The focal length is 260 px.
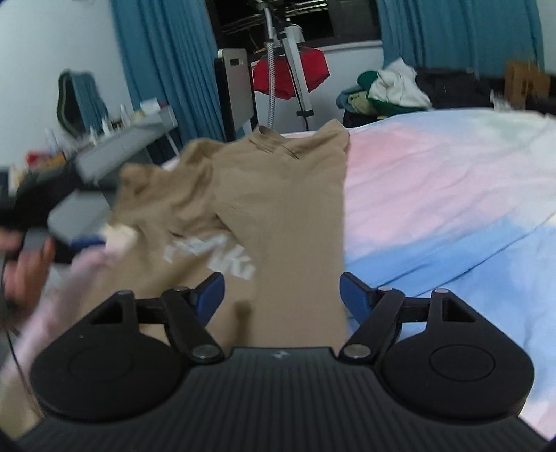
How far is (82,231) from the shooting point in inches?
37.49

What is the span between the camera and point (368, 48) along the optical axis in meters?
1.257

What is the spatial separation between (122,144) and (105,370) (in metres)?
1.548

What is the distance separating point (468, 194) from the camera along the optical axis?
269 millimetres

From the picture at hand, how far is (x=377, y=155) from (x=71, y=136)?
1.885m

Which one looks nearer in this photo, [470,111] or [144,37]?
[470,111]

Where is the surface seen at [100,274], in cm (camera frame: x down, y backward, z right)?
(8.4, -30.8, -27.1)

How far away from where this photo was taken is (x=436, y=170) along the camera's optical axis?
32.2 centimetres

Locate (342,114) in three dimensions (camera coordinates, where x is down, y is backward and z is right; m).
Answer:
(-0.651, -1.517, 0.374)

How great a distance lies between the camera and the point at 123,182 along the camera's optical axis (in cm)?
41.8

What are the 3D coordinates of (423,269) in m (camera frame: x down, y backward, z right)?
(0.047, -0.206, 0.126)

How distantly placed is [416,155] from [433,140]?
0.223ft

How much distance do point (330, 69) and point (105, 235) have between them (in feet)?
4.949

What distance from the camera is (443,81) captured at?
2.776 feet

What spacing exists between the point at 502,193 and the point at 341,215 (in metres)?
0.232

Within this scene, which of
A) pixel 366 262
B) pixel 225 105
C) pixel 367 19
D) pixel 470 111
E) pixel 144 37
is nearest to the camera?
pixel 366 262

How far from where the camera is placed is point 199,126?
5.986 ft

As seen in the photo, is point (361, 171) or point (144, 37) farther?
point (144, 37)

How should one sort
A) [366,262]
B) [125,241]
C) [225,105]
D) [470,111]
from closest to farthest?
[366,262] → [125,241] → [470,111] → [225,105]

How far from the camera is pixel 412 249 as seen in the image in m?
0.229

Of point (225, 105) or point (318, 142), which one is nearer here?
point (318, 142)

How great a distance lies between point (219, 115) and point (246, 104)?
73.0 centimetres

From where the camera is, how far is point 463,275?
0.190 m
